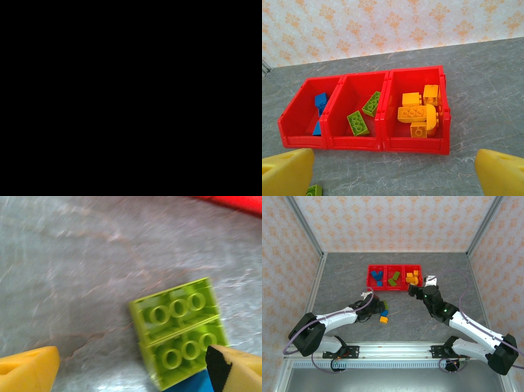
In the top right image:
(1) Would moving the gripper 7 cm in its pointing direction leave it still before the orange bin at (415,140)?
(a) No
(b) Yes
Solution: (b)
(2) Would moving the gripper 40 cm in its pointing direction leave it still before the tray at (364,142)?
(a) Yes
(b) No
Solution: (b)
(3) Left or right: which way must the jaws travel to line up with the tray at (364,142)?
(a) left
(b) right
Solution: (a)
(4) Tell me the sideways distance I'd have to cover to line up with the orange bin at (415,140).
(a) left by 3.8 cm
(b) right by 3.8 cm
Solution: (b)
